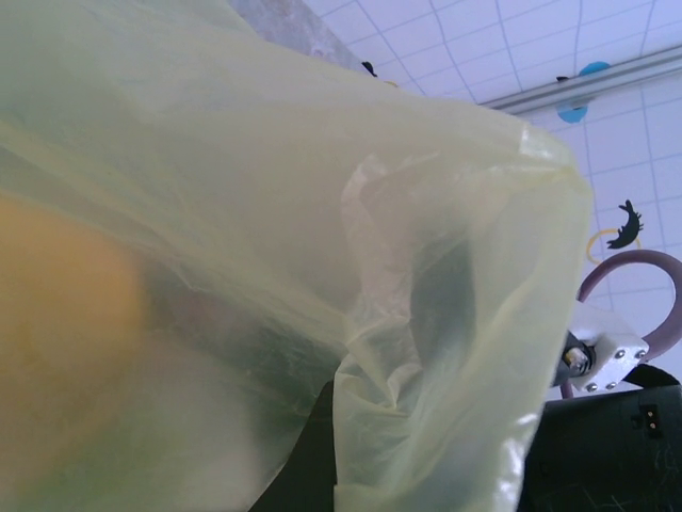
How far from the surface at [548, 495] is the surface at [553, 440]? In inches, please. 0.8 inches
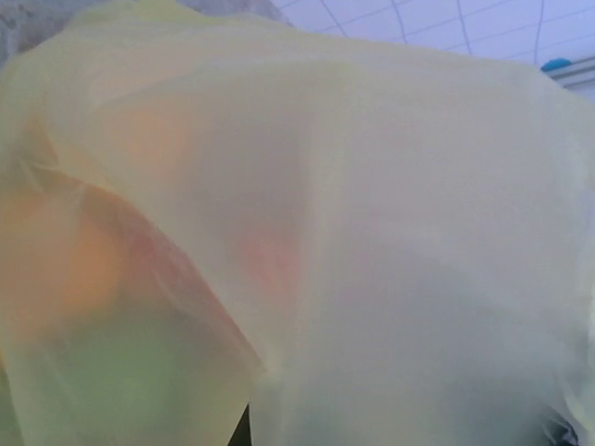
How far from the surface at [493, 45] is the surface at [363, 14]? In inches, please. 9.0 inches
